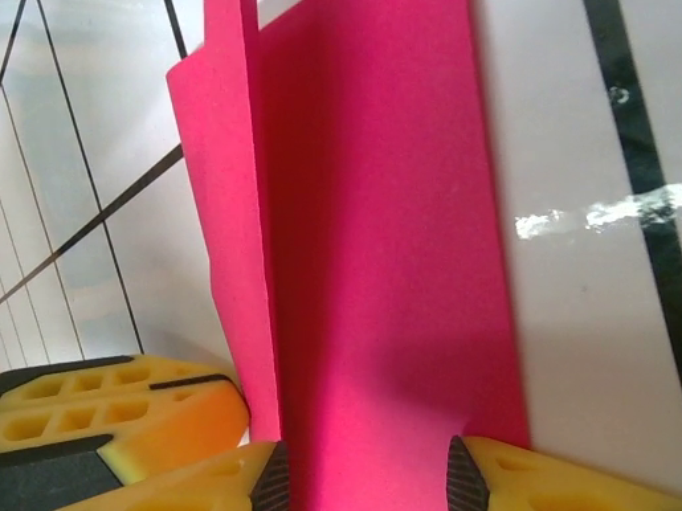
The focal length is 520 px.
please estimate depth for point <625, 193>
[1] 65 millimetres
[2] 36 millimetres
1

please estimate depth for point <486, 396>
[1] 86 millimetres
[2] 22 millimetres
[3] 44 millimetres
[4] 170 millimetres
1

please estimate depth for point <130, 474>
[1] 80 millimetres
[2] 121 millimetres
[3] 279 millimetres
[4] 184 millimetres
2

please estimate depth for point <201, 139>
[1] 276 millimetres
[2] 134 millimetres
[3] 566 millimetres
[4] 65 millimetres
2

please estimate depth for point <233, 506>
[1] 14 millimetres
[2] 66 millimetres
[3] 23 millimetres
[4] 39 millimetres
2

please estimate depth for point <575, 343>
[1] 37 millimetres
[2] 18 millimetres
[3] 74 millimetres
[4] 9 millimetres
3

